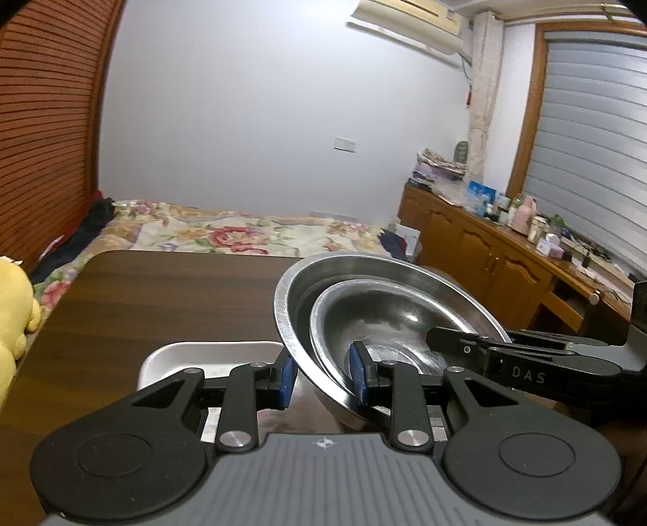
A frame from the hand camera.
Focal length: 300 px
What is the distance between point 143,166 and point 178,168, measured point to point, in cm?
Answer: 28.7 cm
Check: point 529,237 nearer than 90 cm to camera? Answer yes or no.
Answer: no
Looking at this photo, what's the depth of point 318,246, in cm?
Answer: 133.6 cm
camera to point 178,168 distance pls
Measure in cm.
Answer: 186.7 cm
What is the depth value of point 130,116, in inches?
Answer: 61.4 in
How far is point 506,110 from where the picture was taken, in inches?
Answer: 66.9 in
